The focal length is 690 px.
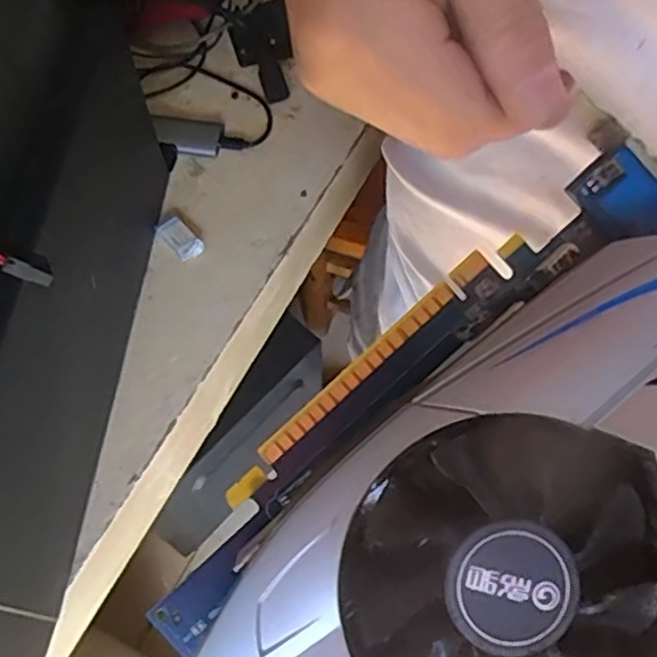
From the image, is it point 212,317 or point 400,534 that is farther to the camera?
point 212,317

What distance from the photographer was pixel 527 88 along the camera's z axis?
0.191 meters

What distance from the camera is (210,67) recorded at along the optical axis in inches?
26.77

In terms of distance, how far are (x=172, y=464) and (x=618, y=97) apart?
0.430 metres

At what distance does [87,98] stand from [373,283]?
11.74 inches

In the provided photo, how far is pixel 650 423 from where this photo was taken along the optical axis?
165 millimetres

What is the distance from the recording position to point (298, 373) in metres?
1.050

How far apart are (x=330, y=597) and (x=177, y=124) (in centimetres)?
55.9

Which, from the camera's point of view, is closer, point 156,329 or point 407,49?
point 407,49

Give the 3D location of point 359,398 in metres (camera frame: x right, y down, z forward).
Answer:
(0.009, 0.020, 0.193)

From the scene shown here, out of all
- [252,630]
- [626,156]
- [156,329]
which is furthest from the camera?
[156,329]

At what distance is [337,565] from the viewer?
0.159 m

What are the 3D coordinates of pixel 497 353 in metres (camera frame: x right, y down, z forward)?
(0.041, 0.006, 0.166)

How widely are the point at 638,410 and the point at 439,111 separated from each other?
0.320 ft

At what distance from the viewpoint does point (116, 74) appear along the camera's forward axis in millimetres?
493

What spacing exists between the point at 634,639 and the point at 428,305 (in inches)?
3.87

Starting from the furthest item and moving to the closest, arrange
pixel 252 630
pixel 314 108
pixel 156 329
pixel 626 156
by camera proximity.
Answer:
pixel 314 108 → pixel 156 329 → pixel 626 156 → pixel 252 630

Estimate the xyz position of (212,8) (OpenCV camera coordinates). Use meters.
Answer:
(-0.118, -0.326, 0.704)

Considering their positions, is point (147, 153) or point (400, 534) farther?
point (147, 153)

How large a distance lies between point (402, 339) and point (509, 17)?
0.091 m

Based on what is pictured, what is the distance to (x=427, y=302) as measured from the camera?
19.5 cm

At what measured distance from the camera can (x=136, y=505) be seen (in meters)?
0.508

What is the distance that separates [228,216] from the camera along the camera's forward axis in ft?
1.986
